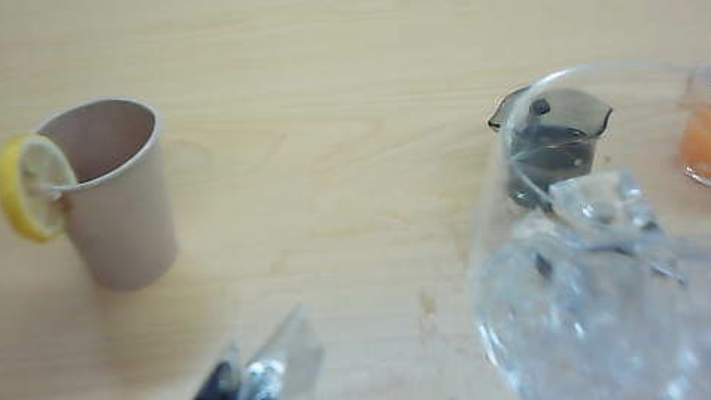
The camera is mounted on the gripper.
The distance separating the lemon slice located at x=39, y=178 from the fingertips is 267 millimeters.
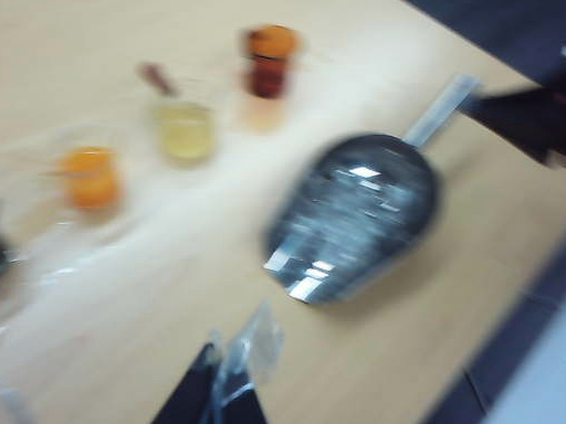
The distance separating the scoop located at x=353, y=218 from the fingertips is 367 millimeters.
